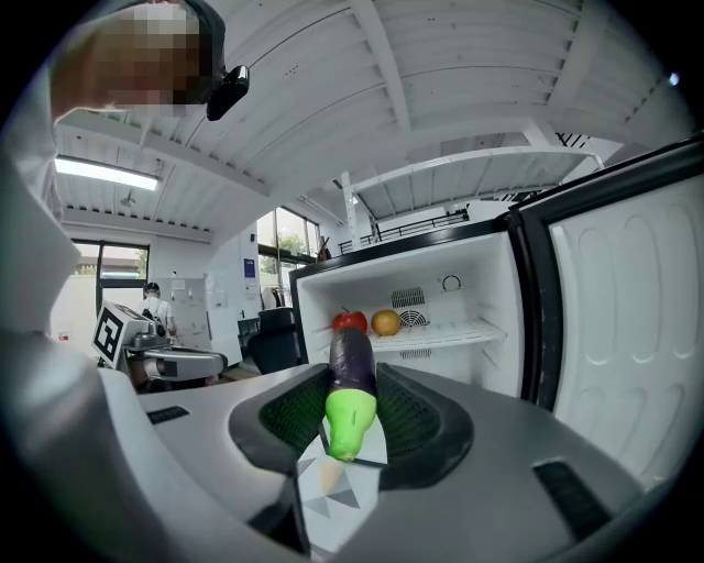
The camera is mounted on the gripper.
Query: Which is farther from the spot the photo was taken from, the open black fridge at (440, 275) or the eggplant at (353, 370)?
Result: The open black fridge is further away.
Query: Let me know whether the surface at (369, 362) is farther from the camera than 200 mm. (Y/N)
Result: N.
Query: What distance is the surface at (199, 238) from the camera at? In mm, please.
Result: Estimated at 2450 mm.
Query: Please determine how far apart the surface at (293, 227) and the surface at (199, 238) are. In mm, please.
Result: Close to 2893 mm.
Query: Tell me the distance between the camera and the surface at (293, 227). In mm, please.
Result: About 5003 mm.
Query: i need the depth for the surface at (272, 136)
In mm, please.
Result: The depth is 1282 mm.
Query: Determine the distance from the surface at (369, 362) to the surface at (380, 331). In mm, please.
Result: Around 258 mm, point to point.
